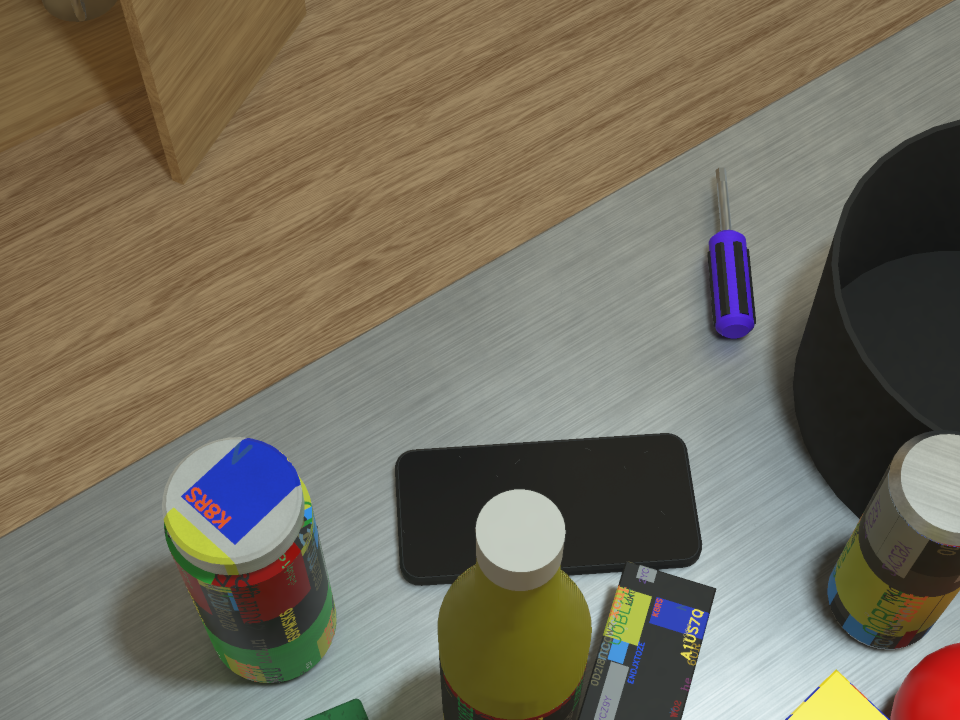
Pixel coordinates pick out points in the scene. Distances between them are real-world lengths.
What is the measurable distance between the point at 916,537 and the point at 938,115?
1.174ft

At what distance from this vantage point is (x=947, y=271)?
82.4 centimetres

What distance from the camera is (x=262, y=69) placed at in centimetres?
168.4

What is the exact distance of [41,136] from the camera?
1.651 m

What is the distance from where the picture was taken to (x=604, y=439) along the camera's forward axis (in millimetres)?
768

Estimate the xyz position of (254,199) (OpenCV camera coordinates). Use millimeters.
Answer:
(-242, -172, 1608)

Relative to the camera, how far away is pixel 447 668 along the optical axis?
1.902 ft

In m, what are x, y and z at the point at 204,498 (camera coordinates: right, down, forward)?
(-0.110, 0.055, 0.597)

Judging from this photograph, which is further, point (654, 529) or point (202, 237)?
point (202, 237)

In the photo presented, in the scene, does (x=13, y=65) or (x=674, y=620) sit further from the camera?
(x=13, y=65)

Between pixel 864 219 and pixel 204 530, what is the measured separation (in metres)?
0.376

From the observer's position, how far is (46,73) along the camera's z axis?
5.502 ft

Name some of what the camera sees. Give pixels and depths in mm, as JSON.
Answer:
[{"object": "jar", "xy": [251, 557], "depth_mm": 586}, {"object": "can", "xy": [903, 548], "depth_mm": 628}]

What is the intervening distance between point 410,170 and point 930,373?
91.8 cm

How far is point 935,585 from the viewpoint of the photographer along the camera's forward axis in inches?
25.36

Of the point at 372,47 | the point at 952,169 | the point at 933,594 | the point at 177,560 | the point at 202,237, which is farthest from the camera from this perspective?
the point at 372,47

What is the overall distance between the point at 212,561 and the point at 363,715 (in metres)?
0.132

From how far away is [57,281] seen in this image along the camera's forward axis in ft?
5.104
